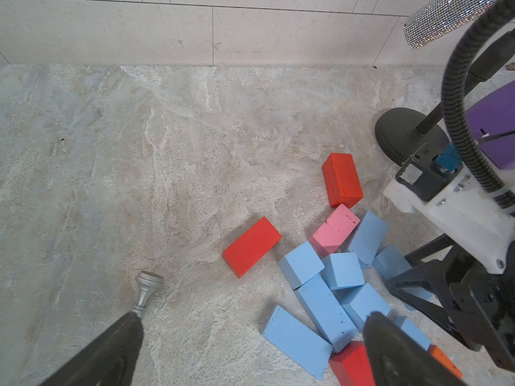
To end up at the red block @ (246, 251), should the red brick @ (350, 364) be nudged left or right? left
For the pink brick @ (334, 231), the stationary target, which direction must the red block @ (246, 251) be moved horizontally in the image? right
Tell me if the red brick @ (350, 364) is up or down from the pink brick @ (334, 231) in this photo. down
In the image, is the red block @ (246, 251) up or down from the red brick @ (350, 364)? up
